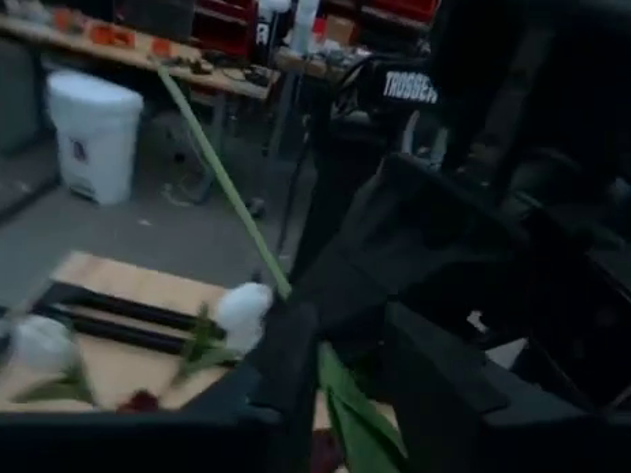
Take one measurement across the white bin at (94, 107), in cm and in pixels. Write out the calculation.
Actual size ~ 62.7 cm
Edge pixels: (80, 192), (97, 78)
Apparent size = sqrt((97 - 80)**2 + (192 - 78)**2) = 115 px
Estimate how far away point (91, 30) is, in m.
2.521
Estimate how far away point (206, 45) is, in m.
3.438
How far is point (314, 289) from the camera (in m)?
0.140
